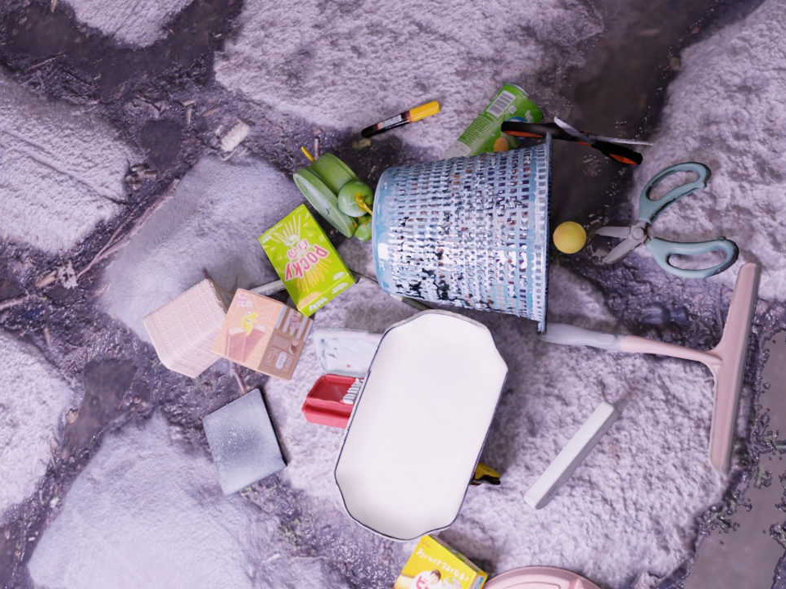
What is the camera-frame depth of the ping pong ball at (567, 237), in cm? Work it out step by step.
Opposite edges: (552, 237), (587, 237)
Real span across the view ≈ 4.3 cm
Span in the image = 587 - 552 = 35 px
Focal length ≈ 750 px
Distance from the camera = focal length · real span / span in the image = 750 · 4.3 / 35 = 92.1 cm
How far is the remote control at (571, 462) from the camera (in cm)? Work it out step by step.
Opposite edges: (613, 406), (530, 506)
Real span across the view ≈ 15.0 cm
Span in the image = √((613 - 530)² + (506 - 406)²) = 130 px
Distance from the camera = focal length · real span / span in the image = 750 · 15.0 / 130 = 86.5 cm
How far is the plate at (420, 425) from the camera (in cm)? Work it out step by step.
Opposite edges: (457, 313), (382, 536)
Real span across the view ≈ 27.3 cm
Span in the image = √((457 - 382)² + (536 - 313)²) = 235 px
Distance from the camera = focal length · real span / span in the image = 750 · 27.3 / 235 = 87.1 cm
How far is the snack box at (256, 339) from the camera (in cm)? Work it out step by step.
Opposite edges: (224, 318), (302, 351)
Real span across the view ≈ 11.5 cm
Span in the image = √((302 - 224)² + (351 - 318)²) = 85 px
Distance from the camera = focal length · real span / span in the image = 750 · 11.5 / 85 = 101.5 cm
